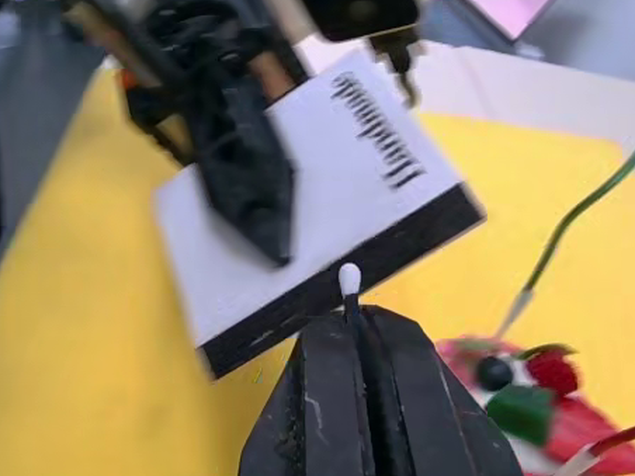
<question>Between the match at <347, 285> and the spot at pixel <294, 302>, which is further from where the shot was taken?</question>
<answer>Farther: the spot at pixel <294, 302></answer>
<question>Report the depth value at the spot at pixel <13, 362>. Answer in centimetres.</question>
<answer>Close to 22.8 centimetres.</answer>
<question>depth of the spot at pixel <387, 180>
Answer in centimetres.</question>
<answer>I'd say 15.1 centimetres.</answer>
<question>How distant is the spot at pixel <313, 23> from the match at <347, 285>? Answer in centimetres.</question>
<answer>Around 13.7 centimetres, point to point.</answer>
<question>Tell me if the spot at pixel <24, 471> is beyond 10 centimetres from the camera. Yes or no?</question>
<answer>yes</answer>
